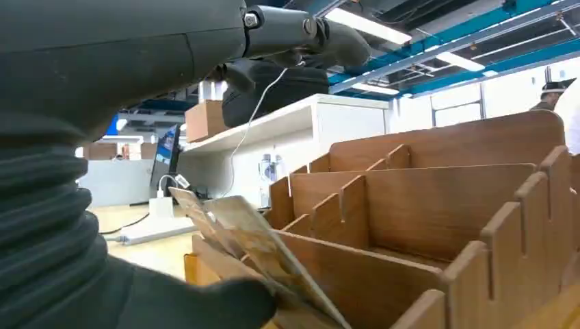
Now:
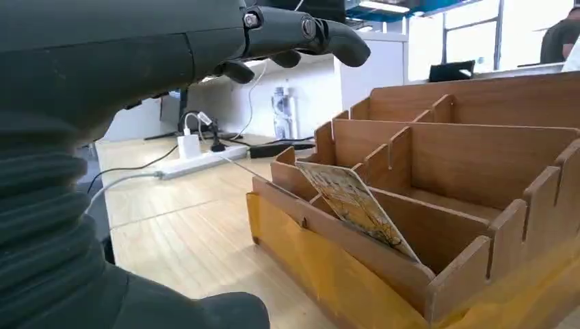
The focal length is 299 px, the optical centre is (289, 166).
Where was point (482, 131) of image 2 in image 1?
[435, 173]
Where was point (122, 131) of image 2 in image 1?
[106, 196]
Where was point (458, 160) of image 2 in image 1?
[415, 210]
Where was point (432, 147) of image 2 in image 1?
[387, 196]
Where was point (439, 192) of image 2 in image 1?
[399, 251]
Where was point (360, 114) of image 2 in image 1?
[323, 169]
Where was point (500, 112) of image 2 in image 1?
[460, 158]
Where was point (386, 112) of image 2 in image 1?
[349, 166]
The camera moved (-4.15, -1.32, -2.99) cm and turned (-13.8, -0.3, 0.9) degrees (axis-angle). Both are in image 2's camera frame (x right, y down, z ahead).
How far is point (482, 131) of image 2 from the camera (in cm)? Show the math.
Match in image 1: (435, 173)
Lens distortion: small
Corrected for the turn = (435, 173) rotated by (13.8, 0.3, -0.9) degrees = (440, 97)
Parallax in x = 440 - 482 = -42 px
Pixels from centre = 440 - 289 = 151 px
Depth = (focal length × move right - pixels from centre × move ahead) / parallax = (299 × (-4.15) - 151 × (-2.99)) / (-42) = (-1240.85 - (-451.49)) / (-42) = -789.36 / (-42) = 18.8 cm
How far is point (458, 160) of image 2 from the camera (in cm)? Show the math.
Match in image 1: (415, 210)
Lens distortion: small
Corrected for the turn = (415, 210) rotated by (13.8, 0.3, -0.9) degrees = (416, 136)
Parallax in x = 416 - 458 = -42 px
Pixels from centre = 416 - 289 = 127 px
Depth = (focal length × move right - pixels from centre × move ahead) / parallax = (299 × (-4.15) - 127 × (-2.99)) / (-42) = (-1240.85 - (-379.73)) / (-42) = -861.12 / (-42) = 20.5 cm
